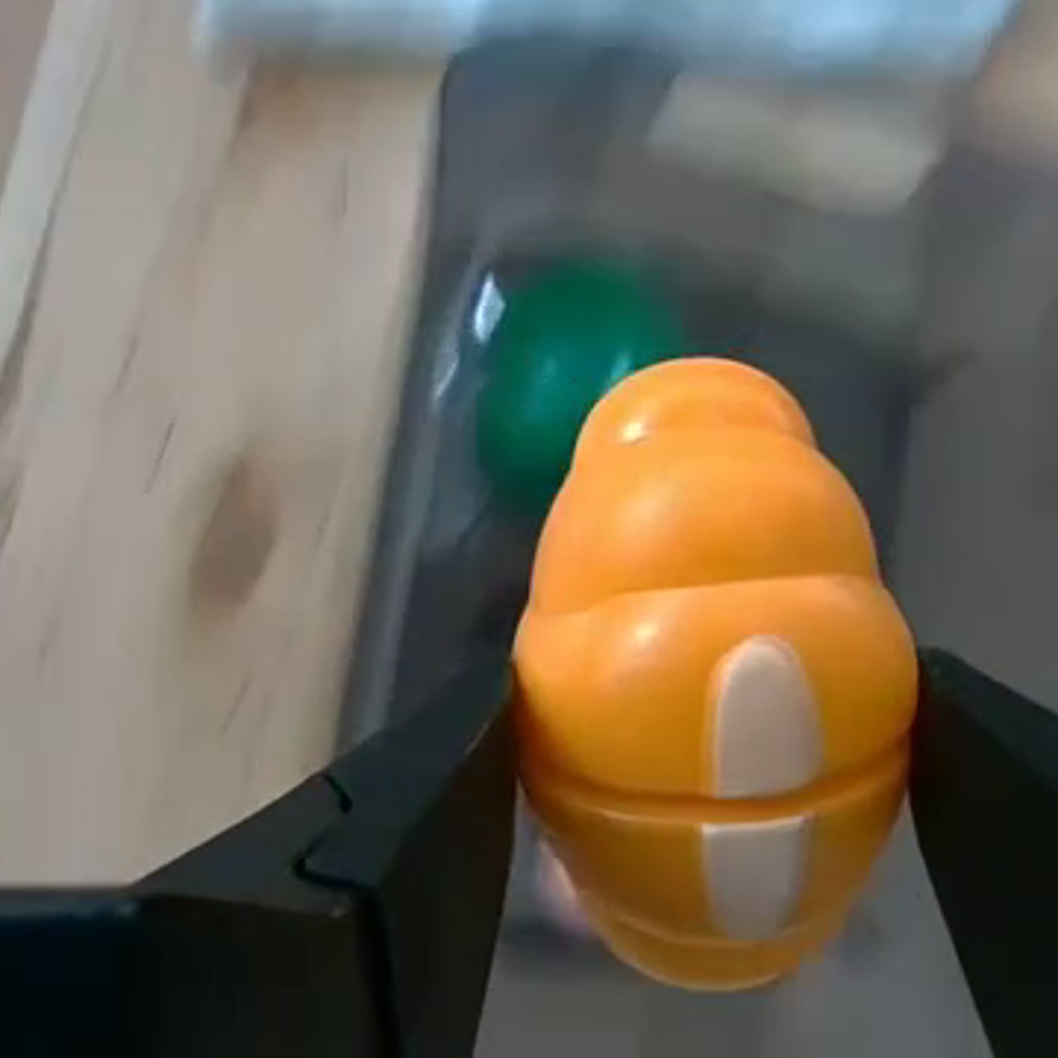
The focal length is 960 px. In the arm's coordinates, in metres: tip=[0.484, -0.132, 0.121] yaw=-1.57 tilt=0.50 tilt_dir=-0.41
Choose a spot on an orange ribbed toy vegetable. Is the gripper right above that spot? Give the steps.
Orange ribbed toy vegetable: pixel (715, 650)
Going straight down, the gripper lands at: (728, 704)
Error right in the picture ~ -0.008 m
Error up in the picture ~ 0.007 m
Picture right, in the arm's axes = (cos(yaw), sin(yaw)) = (cos(-1.57), sin(-1.57)) = (0.001, -1.000)
Picture up, in the arm's axes = (-sin(yaw), cos(yaw)) = (1.000, 0.001)
Move = error right * picture right + error up * picture up = -0.008 * (0.001, -1.000) + 0.007 * (1.000, 0.001) = (0.007, 0.008) m
Target = tip + move = (0.484, -0.132) + (0.007, 0.008) = (0.491, -0.124) m
Length of the move = sqrt(0.007**2 + 0.008**2) = 0.011 m
Lined up (within 0.02 m)? 0.011 < 0.02, so yes
